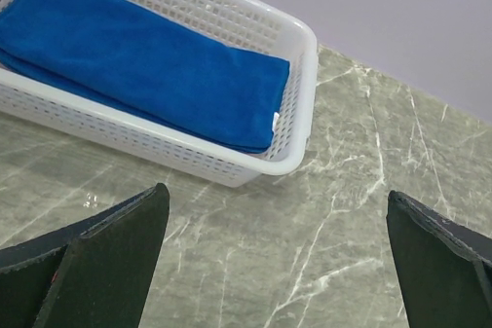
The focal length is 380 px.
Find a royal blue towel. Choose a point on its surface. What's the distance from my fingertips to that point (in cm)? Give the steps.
Where the fingertips would meet: pixel (276, 197), depth ~ 14.9 cm
Royal blue towel: pixel (69, 35), depth ~ 40.2 cm
Ahead = object depth - fingertip depth = 40.2 - 14.9 = 25.3 cm
Right of the fingertips ~ -23.1 cm
Down from the fingertips ~ -14.2 cm
Total distance = sqrt(ahead**2 + right**2 + down**2) = sqrt(25.3**2 + (-23.1)**2 + (-14.2)**2) = 37.1 cm
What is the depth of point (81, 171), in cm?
38.8
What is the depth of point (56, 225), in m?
0.350
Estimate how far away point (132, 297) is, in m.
0.117
